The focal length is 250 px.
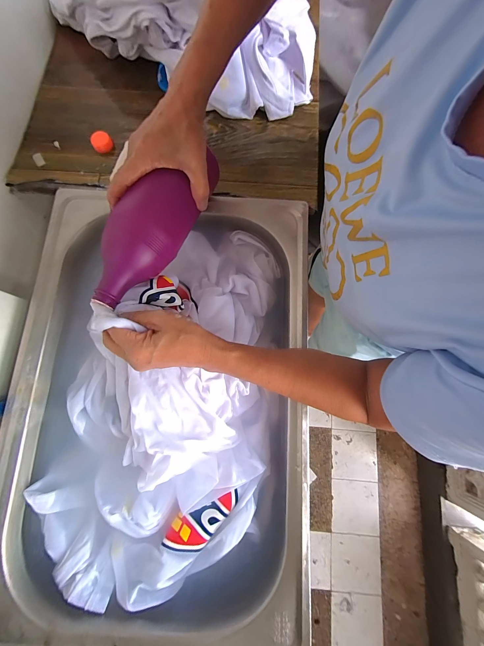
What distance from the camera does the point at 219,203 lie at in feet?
1.305

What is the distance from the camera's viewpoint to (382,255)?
0.636ft

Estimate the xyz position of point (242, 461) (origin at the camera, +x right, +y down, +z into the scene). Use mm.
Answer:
(0, 195, 350)

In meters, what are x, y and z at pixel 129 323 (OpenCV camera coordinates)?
(-0.121, 0.001, 0.268)

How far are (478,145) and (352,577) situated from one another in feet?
4.725

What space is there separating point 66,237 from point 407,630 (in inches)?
65.20

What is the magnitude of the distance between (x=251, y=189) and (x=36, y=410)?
0.461 m

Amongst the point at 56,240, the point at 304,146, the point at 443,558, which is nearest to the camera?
the point at 56,240

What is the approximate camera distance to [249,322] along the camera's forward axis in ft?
1.258

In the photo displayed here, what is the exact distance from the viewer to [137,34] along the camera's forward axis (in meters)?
0.372

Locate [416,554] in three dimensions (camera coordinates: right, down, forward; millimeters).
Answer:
(685, 906, 977)

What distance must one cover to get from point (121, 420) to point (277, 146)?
497 mm

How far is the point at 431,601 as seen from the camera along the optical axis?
0.930m

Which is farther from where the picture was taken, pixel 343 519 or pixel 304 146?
pixel 343 519

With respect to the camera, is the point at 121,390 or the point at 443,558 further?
the point at 443,558

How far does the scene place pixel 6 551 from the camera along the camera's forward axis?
303 millimetres

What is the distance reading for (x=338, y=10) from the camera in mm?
761

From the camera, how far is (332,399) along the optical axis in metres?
0.283

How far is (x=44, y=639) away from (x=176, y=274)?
18.56 inches

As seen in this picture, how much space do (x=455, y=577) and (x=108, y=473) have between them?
1.297m

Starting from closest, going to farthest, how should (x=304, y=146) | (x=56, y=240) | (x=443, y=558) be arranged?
(x=56, y=240)
(x=304, y=146)
(x=443, y=558)

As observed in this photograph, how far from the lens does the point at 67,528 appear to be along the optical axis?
32.6cm
